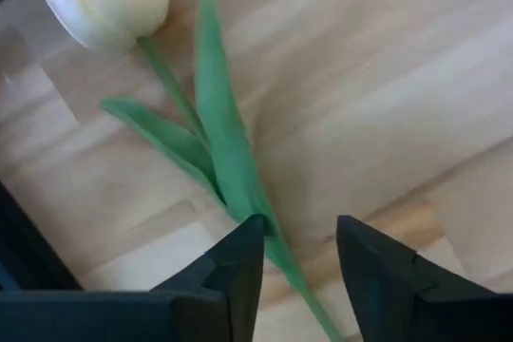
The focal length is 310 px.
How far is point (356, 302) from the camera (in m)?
0.089
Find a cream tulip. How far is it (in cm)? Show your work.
Pixel: (110, 20)
Opposite edges: (62, 25), (161, 25)
Apparent size = 161 - 62 = 99 px
True size ~ 2.9 cm
Depth = focal length * true size / apparent size = 310 * 2.9 / 99 = 9.1 cm
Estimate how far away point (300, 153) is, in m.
0.118
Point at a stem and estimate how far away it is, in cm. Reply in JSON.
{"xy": [280, 256], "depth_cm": 12.5}
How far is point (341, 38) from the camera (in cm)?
10.7
